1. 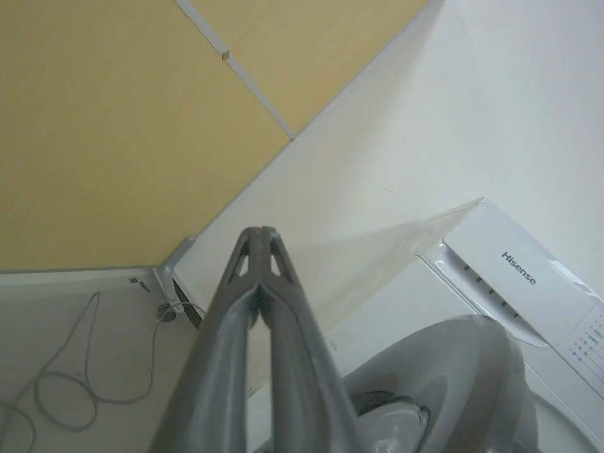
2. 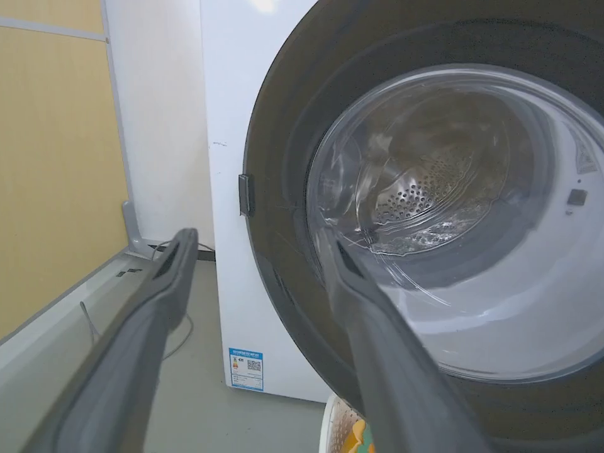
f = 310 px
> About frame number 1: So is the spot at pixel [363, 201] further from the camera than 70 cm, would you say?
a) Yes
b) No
a) Yes
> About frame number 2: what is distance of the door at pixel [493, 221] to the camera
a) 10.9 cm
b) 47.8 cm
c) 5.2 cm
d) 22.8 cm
b) 47.8 cm
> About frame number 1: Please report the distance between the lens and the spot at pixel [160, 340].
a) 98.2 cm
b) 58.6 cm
a) 98.2 cm
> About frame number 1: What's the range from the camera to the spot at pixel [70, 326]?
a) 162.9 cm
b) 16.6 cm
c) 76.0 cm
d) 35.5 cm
c) 76.0 cm
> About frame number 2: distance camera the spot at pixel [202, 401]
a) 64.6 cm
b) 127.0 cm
a) 64.6 cm
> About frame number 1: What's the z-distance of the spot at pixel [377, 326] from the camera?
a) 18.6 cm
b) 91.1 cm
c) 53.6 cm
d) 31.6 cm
c) 53.6 cm
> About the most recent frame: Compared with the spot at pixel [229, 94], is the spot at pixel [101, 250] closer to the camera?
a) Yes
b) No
b) No
